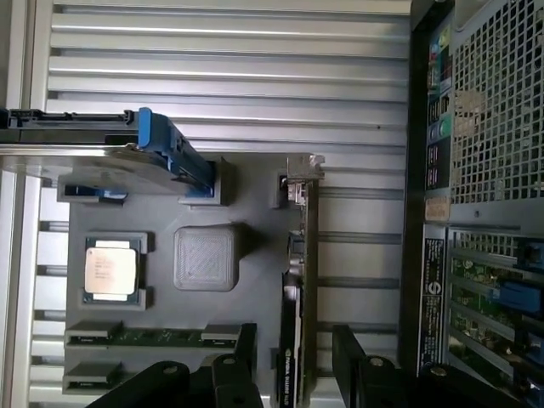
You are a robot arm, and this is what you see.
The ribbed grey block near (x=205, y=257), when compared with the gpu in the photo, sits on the left.
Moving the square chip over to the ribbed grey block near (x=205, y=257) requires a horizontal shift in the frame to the right.
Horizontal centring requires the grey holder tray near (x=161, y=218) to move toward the right.
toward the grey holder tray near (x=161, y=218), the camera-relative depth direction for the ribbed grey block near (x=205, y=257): farther
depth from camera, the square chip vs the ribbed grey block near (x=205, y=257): farther
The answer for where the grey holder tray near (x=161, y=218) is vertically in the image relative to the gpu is up.
